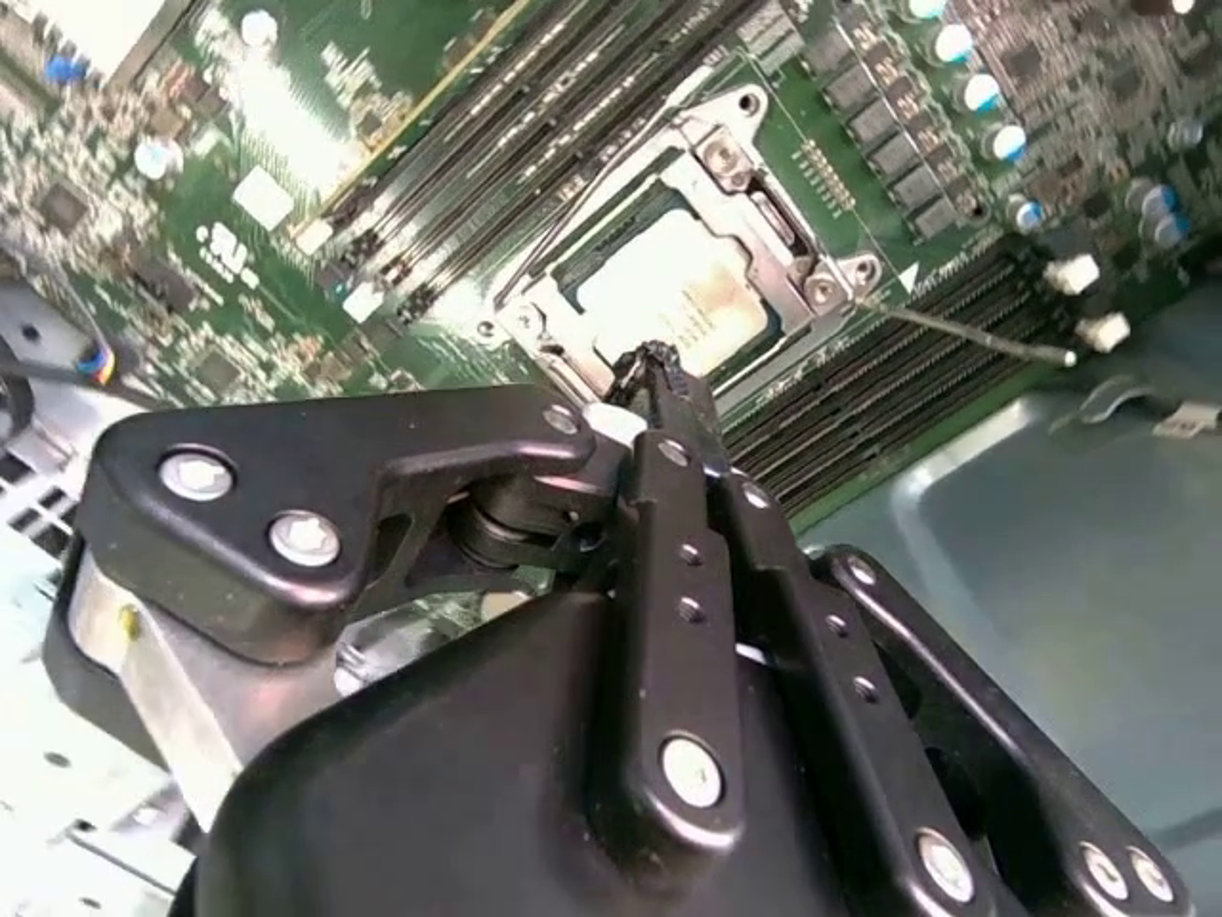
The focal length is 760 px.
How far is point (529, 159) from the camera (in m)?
0.20
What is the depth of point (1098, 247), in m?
0.21
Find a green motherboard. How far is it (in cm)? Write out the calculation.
Pixel: (294, 199)
Edges: (41, 262), (1190, 262)
Apparent span = 1190 − 41 = 1149 px
Physical span ≈ 33.0 cm
Distance from the camera = focal length × physical span / apparent span = 760 × 33.0 / 1149 = 21.8 cm
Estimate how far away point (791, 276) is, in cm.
21.1
